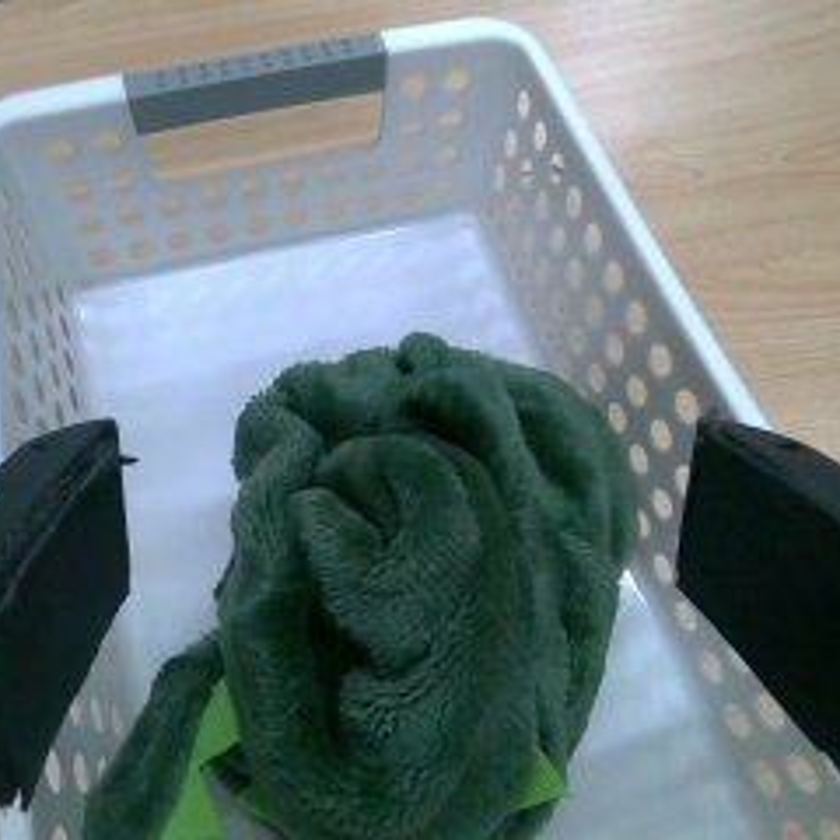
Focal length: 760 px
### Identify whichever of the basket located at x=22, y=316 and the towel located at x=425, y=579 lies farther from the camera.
the basket

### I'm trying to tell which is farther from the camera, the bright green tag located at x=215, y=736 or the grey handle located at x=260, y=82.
the grey handle

